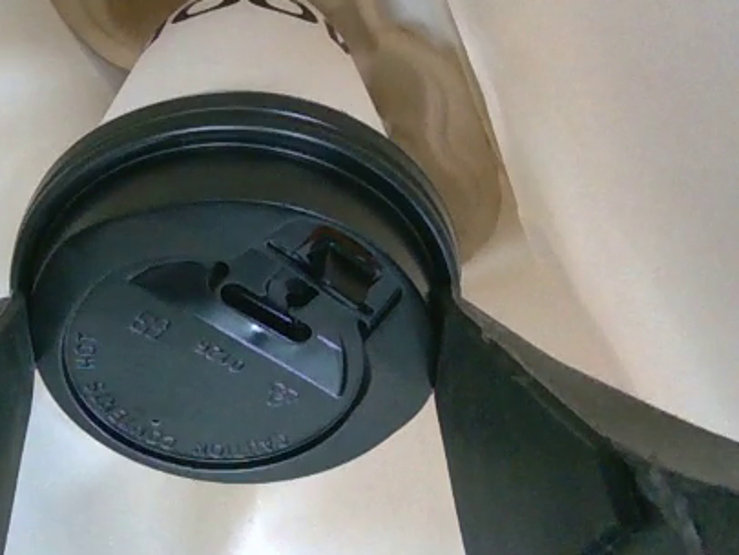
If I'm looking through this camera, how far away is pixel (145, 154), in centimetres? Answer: I'd estimate 13.3 cm.
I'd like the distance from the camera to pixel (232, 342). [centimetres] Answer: Looks like 14.2 cm.
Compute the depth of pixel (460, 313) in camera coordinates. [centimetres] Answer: Depth: 13.5 cm.
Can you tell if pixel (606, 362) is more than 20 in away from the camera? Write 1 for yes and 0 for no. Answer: 0
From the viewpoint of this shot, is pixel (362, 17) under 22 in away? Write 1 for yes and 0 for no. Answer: 1
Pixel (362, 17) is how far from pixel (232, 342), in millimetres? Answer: Best guess: 150 mm.
